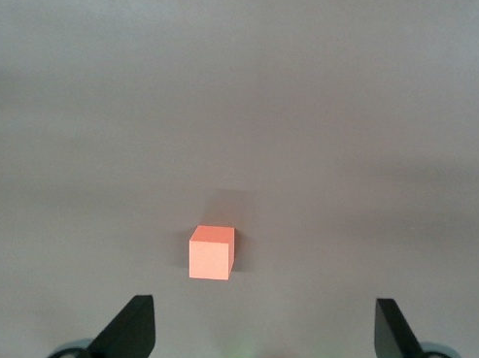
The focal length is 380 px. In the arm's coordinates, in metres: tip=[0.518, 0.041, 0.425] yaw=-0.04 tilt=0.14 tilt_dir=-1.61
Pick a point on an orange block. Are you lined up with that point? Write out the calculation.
Orange block: pixel (211, 244)
Spot straight below the gripper: (282, 137)
Error right in the image ~ -0.108 m
Error up in the image ~ -0.150 m
Image right, in the arm's axes = (cos(yaw), sin(yaw)) = (cos(-0.04), sin(-0.04)) = (0.999, -0.040)
Image up, in the arm's axes = (-sin(yaw), cos(yaw)) = (0.040, 0.999)
Move = error right * image right + error up * image up = -0.108 * (0.999, -0.040) + (-0.150) * (0.040, 0.999) = (-0.114, -0.146) m
New position = tip + move = (0.518, 0.041) + (-0.114, -0.146) = (0.404, -0.105) m
Length of the move = sqrt((-0.114)**2 + (-0.146)**2) = 0.185 m
Lined up (within 0.02 m)? 0.185 >= 0.02, so no
